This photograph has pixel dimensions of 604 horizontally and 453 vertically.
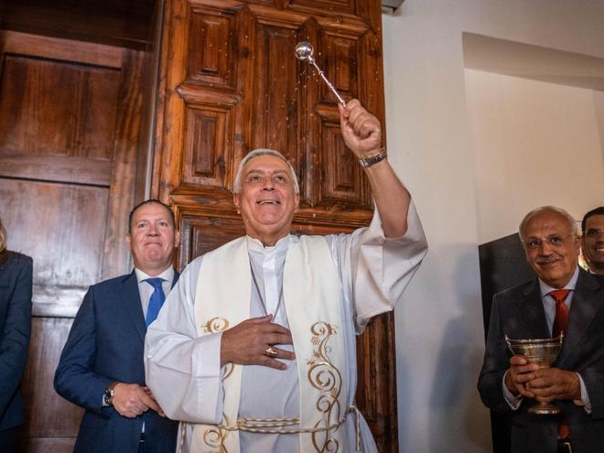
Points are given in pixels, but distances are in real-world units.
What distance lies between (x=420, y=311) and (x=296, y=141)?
4.25 feet

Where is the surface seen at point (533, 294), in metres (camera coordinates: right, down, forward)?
(1.07, 0.32, 2.74)

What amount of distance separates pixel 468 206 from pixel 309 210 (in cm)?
128

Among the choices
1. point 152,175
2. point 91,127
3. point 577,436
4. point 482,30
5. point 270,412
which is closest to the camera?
point 270,412

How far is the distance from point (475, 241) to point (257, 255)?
6.98 ft

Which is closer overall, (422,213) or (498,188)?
(422,213)

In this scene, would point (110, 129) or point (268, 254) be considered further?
point (110, 129)

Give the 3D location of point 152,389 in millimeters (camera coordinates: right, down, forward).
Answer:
(-482, 524, 1840)

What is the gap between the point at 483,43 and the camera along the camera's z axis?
4403mm

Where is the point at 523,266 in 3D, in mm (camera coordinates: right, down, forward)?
(1411, 257, 3744)

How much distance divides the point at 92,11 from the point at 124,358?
7.08 ft

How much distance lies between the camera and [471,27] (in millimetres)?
4228

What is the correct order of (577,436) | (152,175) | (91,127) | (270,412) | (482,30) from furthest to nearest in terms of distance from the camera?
(482,30)
(91,127)
(152,175)
(577,436)
(270,412)

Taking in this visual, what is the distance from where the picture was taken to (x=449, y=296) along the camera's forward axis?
3.66m

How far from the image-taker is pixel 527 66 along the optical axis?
15.9ft

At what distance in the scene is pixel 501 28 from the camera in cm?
432

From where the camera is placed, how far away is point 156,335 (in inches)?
77.0

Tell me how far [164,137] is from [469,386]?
2.32 metres

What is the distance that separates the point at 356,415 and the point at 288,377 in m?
0.27

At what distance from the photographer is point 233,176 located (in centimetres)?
304

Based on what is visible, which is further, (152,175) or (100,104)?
(100,104)

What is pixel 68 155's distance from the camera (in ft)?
11.5

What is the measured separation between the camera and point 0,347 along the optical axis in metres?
2.40
